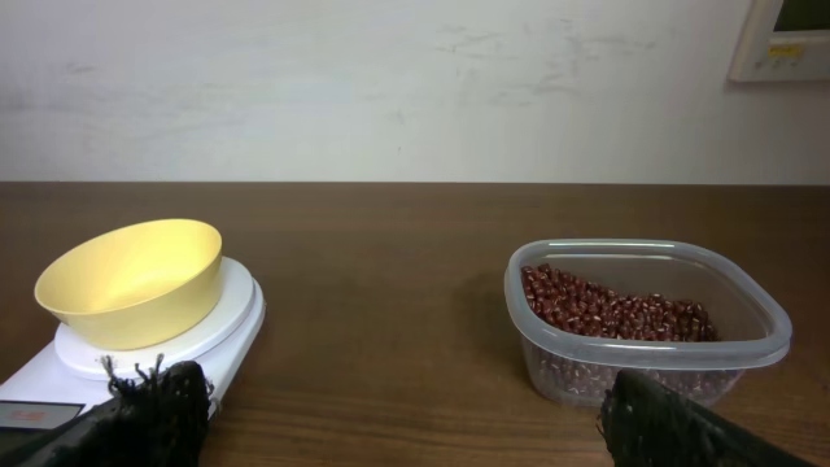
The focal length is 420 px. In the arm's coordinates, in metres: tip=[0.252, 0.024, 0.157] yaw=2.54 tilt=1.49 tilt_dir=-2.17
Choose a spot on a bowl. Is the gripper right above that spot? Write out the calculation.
Bowl: pixel (130, 279)
Where the gripper would land: below the image
Error right in the image ~ -0.239 m
Error up in the image ~ 0.214 m
Image right, in the arm's axes = (cos(yaw), sin(yaw)) = (cos(2.54), sin(2.54)) = (-0.824, 0.566)
Image up, in the arm's axes = (-sin(yaw), cos(yaw)) = (-0.566, -0.824)
Move = error right * image right + error up * image up = -0.239 * (-0.824, 0.566) + 0.214 * (-0.566, -0.824) = (0.076, -0.312) m
New position = tip + move = (0.252, 0.024) + (0.076, -0.312) = (0.328, -0.288) m
Distance to move = sqrt(0.076**2 + (-0.312)**2) = 0.321 m
Lined up (within 0.02 m)? 0.321 >= 0.02, so no
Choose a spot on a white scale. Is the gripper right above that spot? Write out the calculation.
White scale: pixel (234, 318)
Where the gripper would land: below the image
Error right in the image ~ -0.141 m
Error up in the image ~ 0.179 m
Image right, in the arm's axes = (cos(yaw), sin(yaw)) = (cos(2.54), sin(2.54)) = (-0.824, 0.566)
Image up, in the arm's axes = (-sin(yaw), cos(yaw)) = (-0.566, -0.824)
Move = error right * image right + error up * image up = -0.141 * (-0.824, 0.566) + 0.179 * (-0.566, -0.824) = (0.015, -0.227) m
New position = tip + move = (0.252, 0.024) + (0.015, -0.227) = (0.267, -0.203) m
Distance to move = sqrt(0.015**2 + (-0.227)**2) = 0.227 m
Lined up (within 0.02 m)? 0.227 >= 0.02, so no
